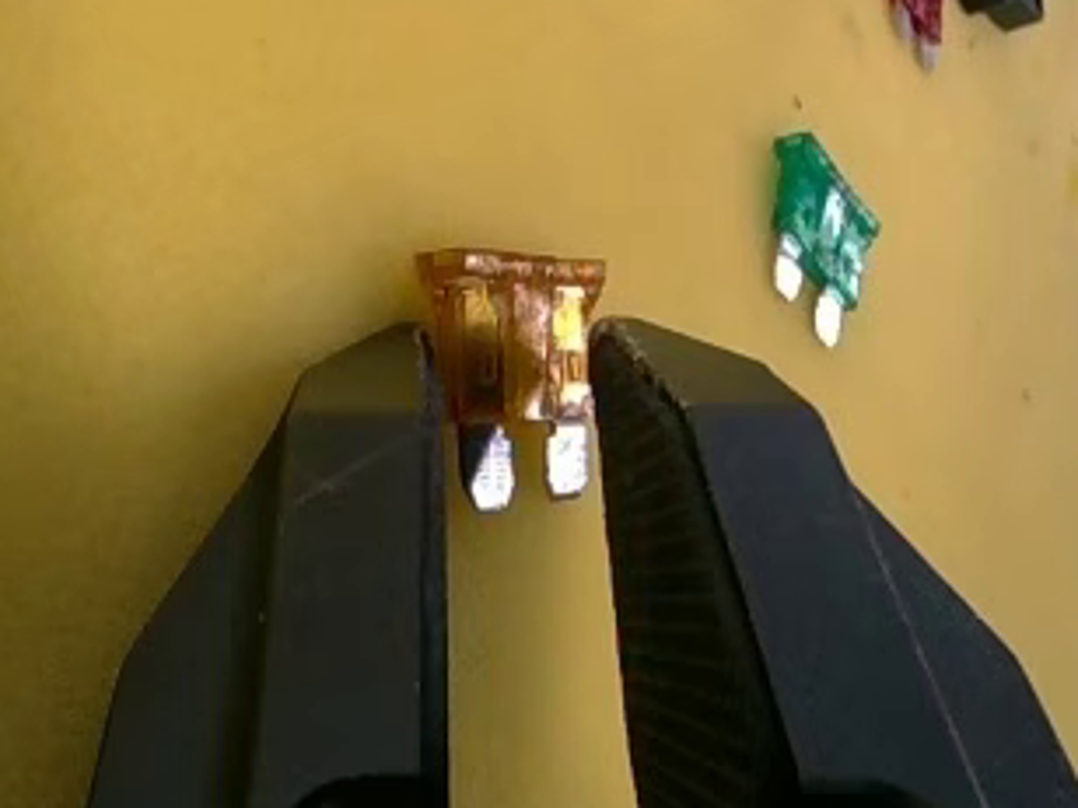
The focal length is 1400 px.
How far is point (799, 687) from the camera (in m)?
0.061
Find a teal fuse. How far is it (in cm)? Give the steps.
Pixel: (824, 229)
Opposite edges: (827, 155), (827, 344)
Span in pixels = 344 - 155 = 189 px
Real span ≈ 2.3 cm
Distance from the camera = focal length * real span / span in pixels = 1400 * 2.3 / 189 = 17.0 cm
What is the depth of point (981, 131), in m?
0.249
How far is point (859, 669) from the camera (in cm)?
6.2
